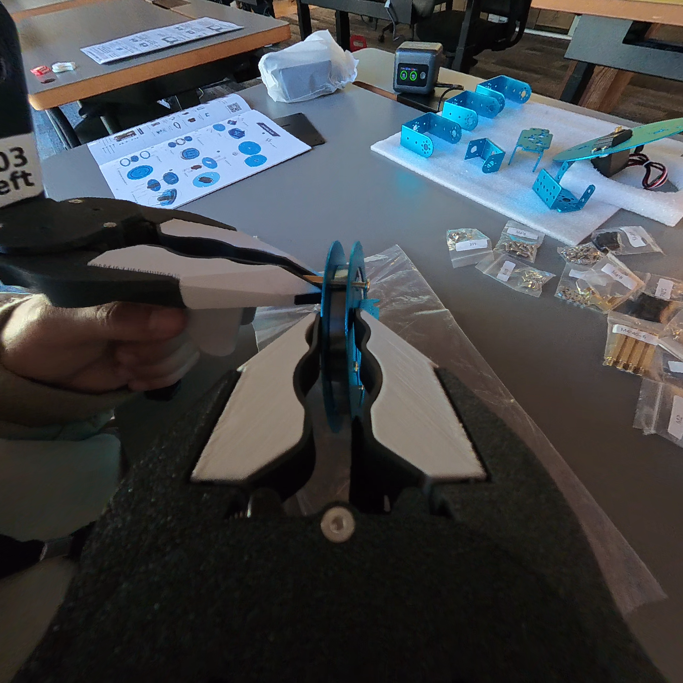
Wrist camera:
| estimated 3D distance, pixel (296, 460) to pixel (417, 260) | 10.9 in |
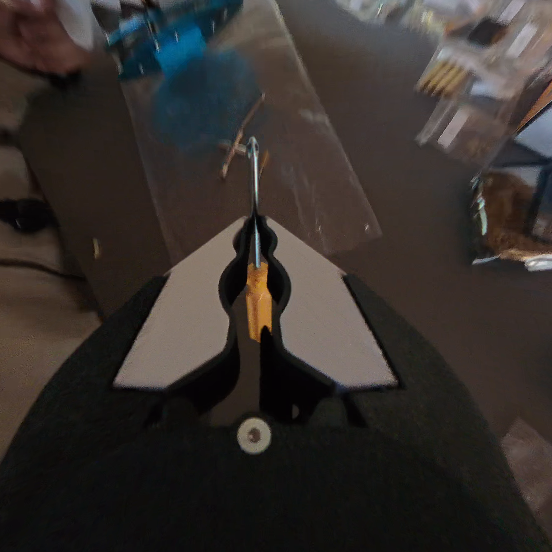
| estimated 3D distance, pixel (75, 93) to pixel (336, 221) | 11.8 in |
